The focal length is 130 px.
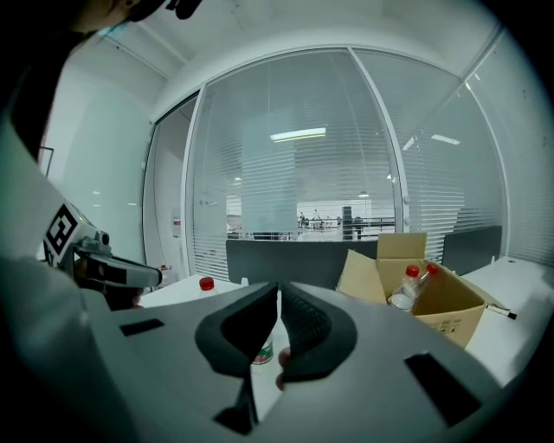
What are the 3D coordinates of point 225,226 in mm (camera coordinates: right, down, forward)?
(-319, 46, 748)

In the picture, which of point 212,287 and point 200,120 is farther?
point 200,120

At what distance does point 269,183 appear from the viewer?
2.196 ft

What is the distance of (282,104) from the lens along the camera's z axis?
624 mm

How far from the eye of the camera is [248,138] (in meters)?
0.688

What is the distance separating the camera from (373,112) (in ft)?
1.596

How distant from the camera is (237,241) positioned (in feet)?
2.097

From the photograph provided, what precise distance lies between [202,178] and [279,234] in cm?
63.3

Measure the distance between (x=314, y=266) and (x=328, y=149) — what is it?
556 millimetres

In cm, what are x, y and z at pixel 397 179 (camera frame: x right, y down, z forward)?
(54.9, -18.1, 46.6)

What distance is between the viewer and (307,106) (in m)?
0.587

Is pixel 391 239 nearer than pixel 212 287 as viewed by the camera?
No

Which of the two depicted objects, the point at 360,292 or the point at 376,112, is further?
the point at 376,112

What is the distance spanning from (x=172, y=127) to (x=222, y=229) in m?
2.251

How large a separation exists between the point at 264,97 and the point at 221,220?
0.829 m

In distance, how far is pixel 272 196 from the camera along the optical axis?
668mm

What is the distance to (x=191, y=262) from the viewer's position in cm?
79.1

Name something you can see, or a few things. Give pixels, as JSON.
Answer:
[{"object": "open cardboard box", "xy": [433, 298]}]
